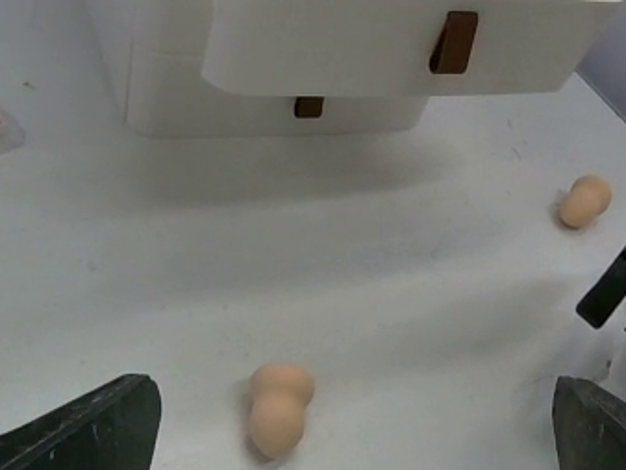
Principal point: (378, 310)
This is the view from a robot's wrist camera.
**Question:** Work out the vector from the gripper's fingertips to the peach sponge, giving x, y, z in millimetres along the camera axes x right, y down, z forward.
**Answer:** (-52, 40, 273)

